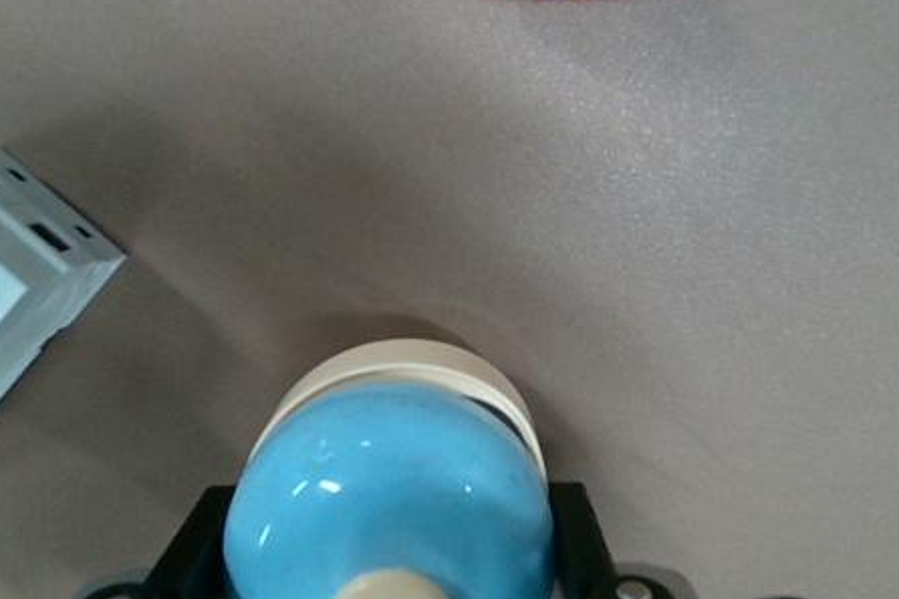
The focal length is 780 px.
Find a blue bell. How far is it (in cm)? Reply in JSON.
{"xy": [390, 531], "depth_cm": 12.0}
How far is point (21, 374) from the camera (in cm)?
16.7
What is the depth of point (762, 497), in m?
0.168
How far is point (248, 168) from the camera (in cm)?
16.1
